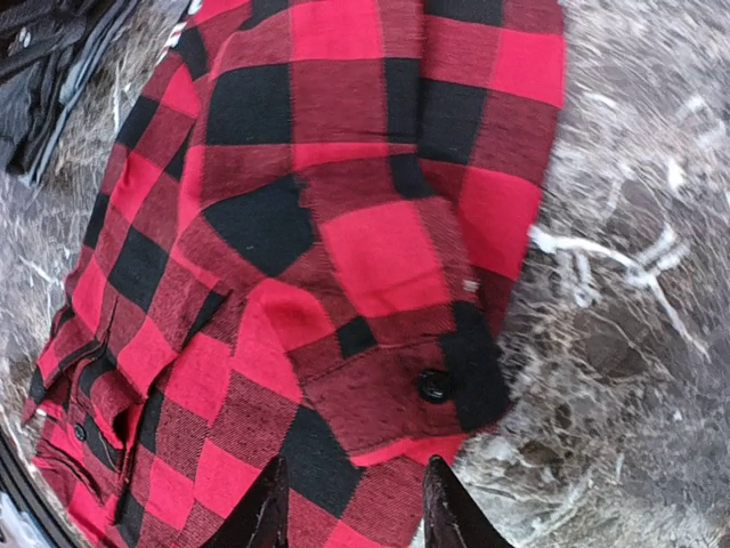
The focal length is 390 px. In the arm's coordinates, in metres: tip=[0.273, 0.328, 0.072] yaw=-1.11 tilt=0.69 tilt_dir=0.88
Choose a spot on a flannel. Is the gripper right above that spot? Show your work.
Flannel: at (294, 274)
Where the gripper would land: (394, 436)
Error right in the picture ≈ -0.033 m
Error up in the picture ≈ 0.060 m
Picture right, in the arm's axes = (cos(yaw), sin(yaw)) = (cos(-1.11), sin(-1.11)) = (0.445, -0.896)
Picture up, in the arm's axes = (-sin(yaw), cos(yaw)) = (0.896, 0.445)
Move = error right × picture right + error up × picture up = -0.033 × (0.445, -0.896) + 0.060 × (0.896, 0.445) = (0.039, 0.056) m
New position = tip + move = (0.273, 0.328) + (0.039, 0.056) = (0.312, 0.384) m
Distance to move = √(0.039² + 0.056²) = 0.068 m
Lined up (within 0.02 m)? 0.068 ≥ 0.02, so no
